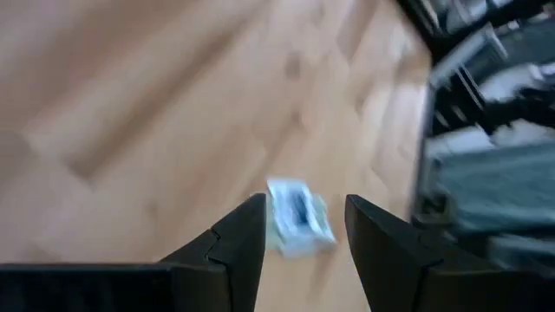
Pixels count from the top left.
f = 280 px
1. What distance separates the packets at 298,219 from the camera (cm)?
About 26.0 centimeters
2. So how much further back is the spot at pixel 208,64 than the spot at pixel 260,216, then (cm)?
About 16.4 centimeters
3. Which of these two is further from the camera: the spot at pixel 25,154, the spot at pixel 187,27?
The spot at pixel 187,27
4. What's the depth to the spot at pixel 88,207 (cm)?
About 16.9 centimeters
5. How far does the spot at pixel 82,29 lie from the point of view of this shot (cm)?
About 19.4 centimeters
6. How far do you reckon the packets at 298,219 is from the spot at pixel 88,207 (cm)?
About 16.4 centimeters
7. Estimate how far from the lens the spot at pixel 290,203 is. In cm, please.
About 25.9 centimeters
